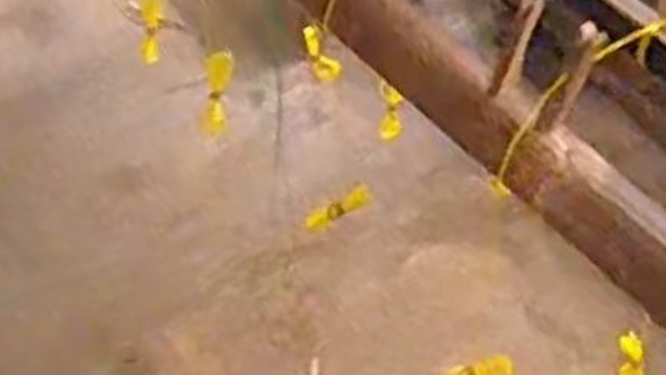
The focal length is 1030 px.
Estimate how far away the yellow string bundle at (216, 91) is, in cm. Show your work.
Endpoints: (219, 51), (216, 132)
True size ≈ 7.9 cm
Size in pixels = √((219 − 216)² + (132 − 51)²) = 81 px
Depth = focal length × true size / size in pixels = 1030 × 7.9 / 81 = 100.5 cm
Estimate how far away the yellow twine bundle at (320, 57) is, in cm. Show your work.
Endpoints: (304, 27), (333, 80)
True size ≈ 7.5 cm
Size in pixels = √((333 − 304)² + (80 − 27)²) = 60 px
Depth = focal length × true size / size in pixels = 1030 × 7.5 / 60 = 128.8 cm
